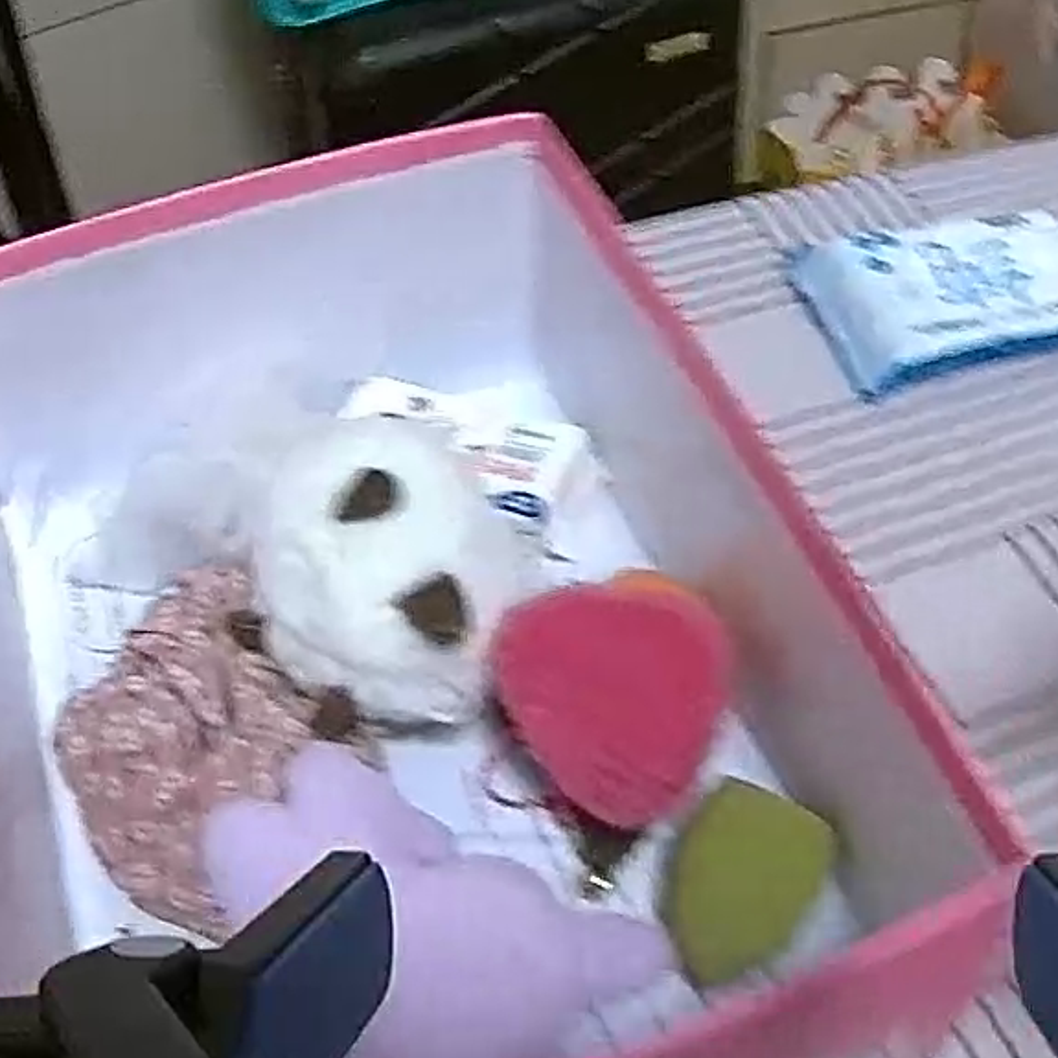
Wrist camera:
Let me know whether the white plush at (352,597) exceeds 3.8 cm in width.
Yes.

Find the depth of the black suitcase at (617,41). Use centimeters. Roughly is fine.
The camera is 99 cm from the black suitcase at (617,41).

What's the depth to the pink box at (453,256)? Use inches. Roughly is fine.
Estimated at 17 in.

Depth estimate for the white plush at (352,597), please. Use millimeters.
Approximately 345 mm.

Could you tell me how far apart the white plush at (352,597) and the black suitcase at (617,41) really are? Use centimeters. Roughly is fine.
roughly 76 cm

